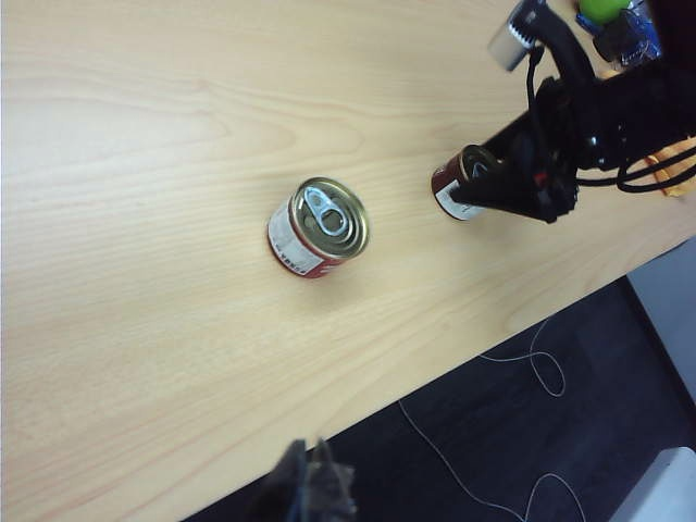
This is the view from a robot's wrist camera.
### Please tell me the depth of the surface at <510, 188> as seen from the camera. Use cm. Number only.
37.1

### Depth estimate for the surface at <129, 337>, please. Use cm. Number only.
24.6

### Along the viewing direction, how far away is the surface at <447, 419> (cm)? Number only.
124.4

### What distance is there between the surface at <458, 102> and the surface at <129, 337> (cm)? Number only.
40.8

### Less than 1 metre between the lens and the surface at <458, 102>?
yes

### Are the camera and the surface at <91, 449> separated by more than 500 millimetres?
no

